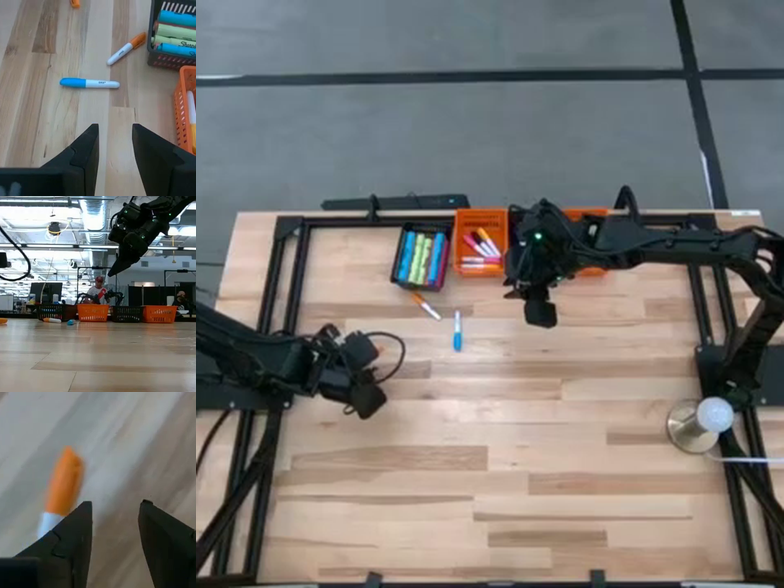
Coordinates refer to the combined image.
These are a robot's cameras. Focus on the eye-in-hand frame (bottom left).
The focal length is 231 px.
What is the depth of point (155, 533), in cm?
8.4
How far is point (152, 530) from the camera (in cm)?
8.7
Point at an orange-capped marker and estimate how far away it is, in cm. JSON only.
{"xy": [62, 485], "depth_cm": 13.3}
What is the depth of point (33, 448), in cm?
14.6
